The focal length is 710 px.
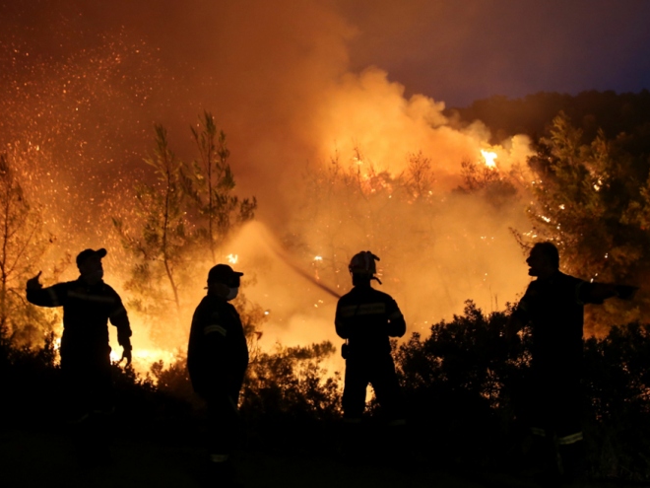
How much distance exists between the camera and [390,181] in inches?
1466

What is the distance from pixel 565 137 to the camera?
31.5 metres

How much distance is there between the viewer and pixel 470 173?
125 ft

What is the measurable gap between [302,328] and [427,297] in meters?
7.34

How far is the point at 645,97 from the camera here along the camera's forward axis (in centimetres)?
5816

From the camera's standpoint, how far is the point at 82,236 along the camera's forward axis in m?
21.3

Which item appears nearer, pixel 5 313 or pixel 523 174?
pixel 5 313

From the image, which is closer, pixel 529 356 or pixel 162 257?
pixel 529 356

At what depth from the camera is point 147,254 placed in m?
14.5

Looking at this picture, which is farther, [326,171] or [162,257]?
[326,171]

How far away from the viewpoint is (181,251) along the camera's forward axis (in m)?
14.5

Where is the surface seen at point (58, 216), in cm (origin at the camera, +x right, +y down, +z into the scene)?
(-791, -82, 2099)

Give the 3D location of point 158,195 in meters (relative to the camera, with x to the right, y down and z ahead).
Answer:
(-3.39, -0.98, 14.39)

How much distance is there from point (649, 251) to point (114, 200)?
2051 cm

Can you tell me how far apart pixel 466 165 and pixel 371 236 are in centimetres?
686

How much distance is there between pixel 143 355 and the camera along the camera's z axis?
681 inches

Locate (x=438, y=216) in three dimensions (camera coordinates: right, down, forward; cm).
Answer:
(570, -138, 3575)

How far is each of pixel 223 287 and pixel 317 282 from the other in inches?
1177

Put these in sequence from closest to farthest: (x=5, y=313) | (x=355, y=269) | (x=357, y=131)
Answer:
1. (x=355, y=269)
2. (x=5, y=313)
3. (x=357, y=131)

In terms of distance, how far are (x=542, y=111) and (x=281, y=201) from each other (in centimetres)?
3423

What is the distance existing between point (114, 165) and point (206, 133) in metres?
10.9

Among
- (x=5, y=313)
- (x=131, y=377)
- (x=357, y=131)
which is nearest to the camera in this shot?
(x=131, y=377)

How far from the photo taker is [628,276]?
96.2 ft
